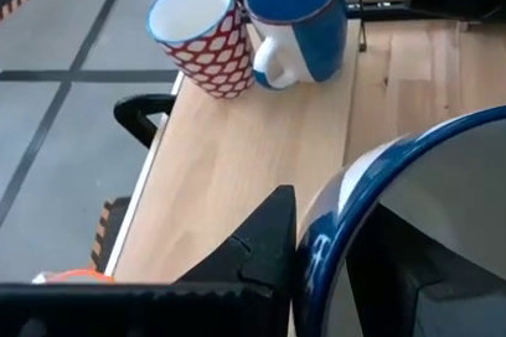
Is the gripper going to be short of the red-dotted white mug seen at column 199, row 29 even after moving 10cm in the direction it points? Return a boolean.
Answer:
true
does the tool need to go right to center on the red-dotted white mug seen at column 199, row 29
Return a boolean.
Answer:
false
